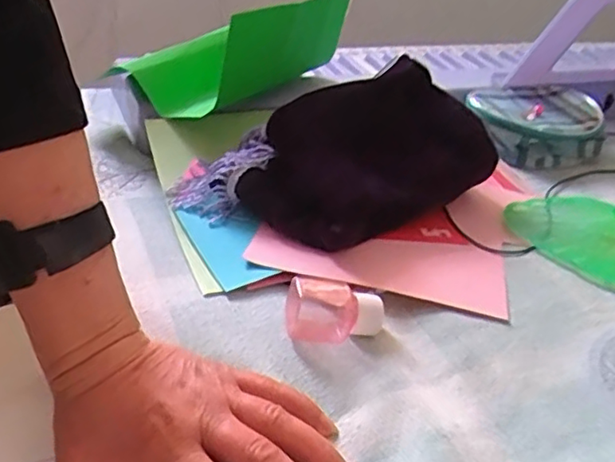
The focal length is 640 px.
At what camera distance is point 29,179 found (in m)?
0.307

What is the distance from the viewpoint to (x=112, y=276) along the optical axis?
34.9 cm

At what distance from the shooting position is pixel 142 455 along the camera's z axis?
292 millimetres

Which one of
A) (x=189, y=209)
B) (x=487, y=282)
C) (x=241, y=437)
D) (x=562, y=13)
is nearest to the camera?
(x=241, y=437)

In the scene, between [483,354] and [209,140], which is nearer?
[483,354]

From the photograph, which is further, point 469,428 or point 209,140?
point 209,140

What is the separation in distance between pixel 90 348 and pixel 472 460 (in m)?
0.200

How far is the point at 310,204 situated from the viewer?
0.435 m

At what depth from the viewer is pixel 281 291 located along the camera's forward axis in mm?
403

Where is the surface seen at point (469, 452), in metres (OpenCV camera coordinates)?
(0.082, 0.112, 0.320)

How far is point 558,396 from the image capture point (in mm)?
361

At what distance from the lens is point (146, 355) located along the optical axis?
33.2cm

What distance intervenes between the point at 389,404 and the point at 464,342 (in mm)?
71

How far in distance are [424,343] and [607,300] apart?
15.4 cm

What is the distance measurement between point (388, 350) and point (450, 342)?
0.038 meters

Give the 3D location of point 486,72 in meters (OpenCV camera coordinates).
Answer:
(0.198, -0.176, 0.703)

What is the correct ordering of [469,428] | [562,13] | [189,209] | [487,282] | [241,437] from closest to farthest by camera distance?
[241,437] < [469,428] < [487,282] < [189,209] < [562,13]

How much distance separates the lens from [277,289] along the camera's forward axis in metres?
0.405

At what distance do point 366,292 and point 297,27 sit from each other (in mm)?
309

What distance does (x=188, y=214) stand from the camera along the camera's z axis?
47.2cm

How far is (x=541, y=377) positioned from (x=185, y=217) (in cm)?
26.7

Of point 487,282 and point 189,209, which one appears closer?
point 487,282

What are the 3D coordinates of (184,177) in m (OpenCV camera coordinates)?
(-0.098, -0.043, 0.504)
